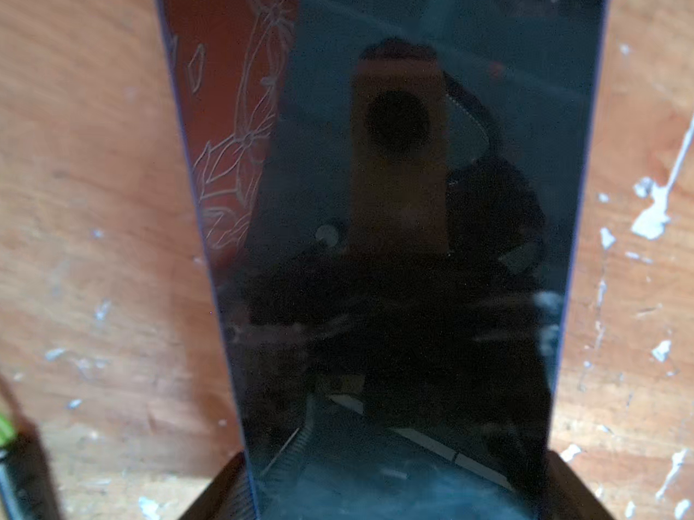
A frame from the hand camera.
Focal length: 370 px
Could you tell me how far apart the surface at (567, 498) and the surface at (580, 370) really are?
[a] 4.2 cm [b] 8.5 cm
a
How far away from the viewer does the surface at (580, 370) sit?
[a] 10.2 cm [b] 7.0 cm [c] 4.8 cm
a
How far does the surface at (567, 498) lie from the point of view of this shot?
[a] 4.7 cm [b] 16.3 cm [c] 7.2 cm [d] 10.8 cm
c
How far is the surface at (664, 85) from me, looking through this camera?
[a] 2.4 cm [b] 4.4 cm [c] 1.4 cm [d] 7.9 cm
d
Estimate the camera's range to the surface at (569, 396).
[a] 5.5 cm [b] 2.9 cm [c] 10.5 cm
c
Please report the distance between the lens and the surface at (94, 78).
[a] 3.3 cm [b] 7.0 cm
b
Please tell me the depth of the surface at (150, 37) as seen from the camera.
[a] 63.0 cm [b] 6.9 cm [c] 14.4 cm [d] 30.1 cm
b
